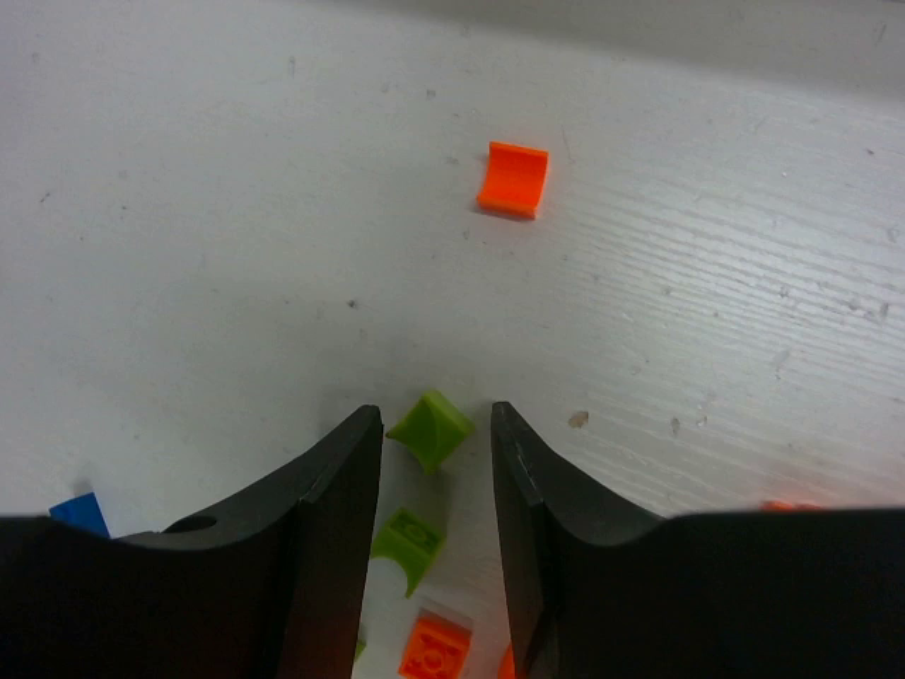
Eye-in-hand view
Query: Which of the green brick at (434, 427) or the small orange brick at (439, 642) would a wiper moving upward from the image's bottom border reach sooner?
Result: the small orange brick
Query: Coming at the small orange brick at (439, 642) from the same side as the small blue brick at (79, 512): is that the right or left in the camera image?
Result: left
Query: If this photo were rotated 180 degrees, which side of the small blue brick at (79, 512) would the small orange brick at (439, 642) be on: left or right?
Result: left
